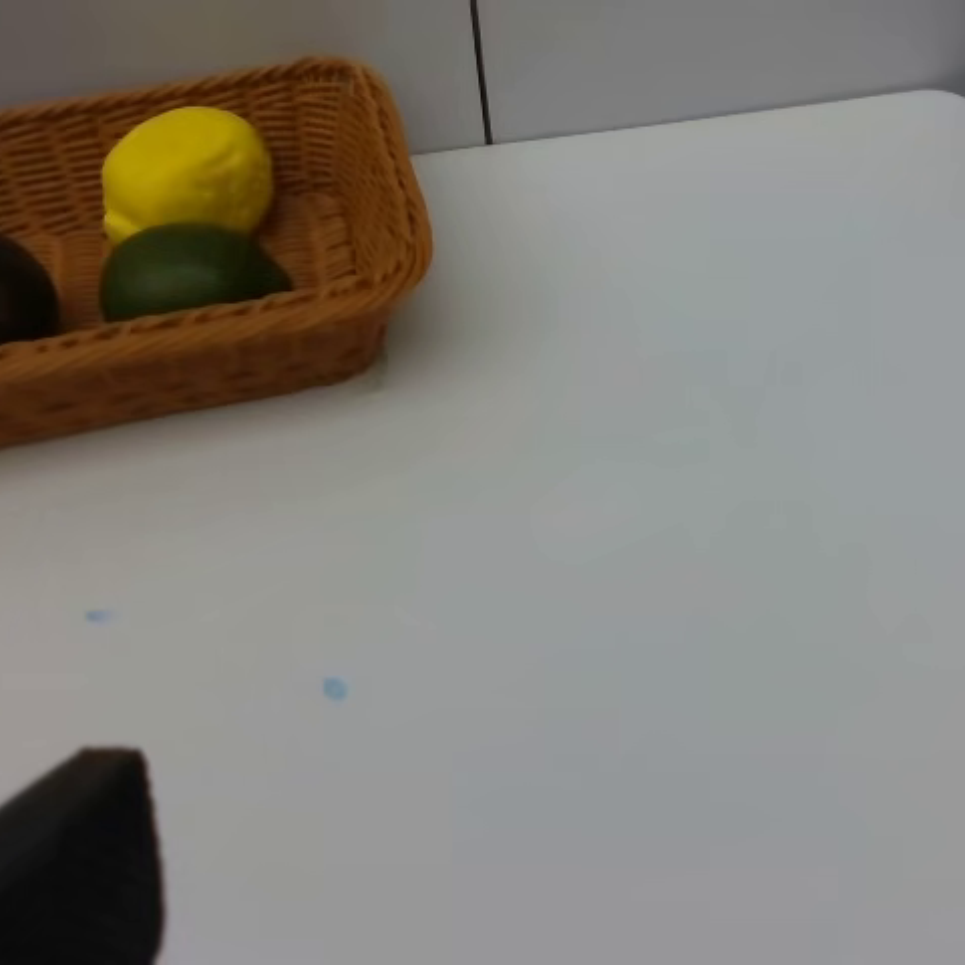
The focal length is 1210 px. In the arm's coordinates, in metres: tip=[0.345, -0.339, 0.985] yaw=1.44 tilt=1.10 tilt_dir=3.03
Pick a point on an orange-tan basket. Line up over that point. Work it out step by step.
Orange-tan basket: pixel (242, 352)
Going straight down, the gripper lands: below the picture
Error right in the picture ~ -0.144 m
Error up in the picture ~ 0.304 m
Picture right, in the arm's axes = (cos(yaw), sin(yaw)) = (cos(1.44), sin(1.44)) = (0.130, 0.991)
Picture up, in the arm's axes = (-sin(yaw), cos(yaw)) = (-0.991, 0.130)
Move = error right * picture right + error up * picture up = -0.144 * (0.130, 0.991) + 0.304 * (-0.991, 0.130) = (-0.320, -0.103) m
Target = tip + move = (0.345, -0.339) + (-0.320, -0.103) = (0.025, -0.442) m
Distance to move = sqrt((-0.320)**2 + (-0.103)**2) = 0.336 m
Lined up to begin with (within 0.02 m)? 0.336 >= 0.02, so no
